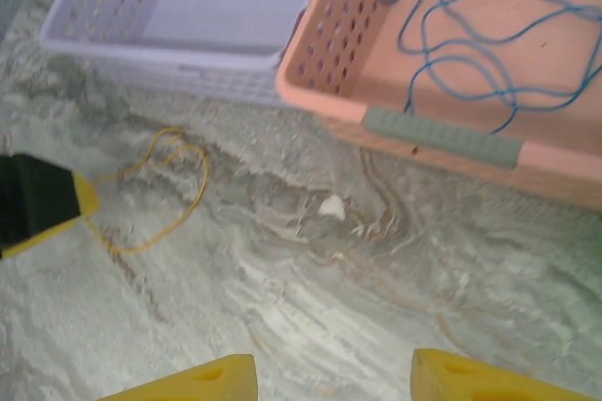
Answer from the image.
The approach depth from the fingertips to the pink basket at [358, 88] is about 0.25 m.
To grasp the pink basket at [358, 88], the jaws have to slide right.
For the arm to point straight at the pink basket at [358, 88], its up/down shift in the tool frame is 0.03 m up.
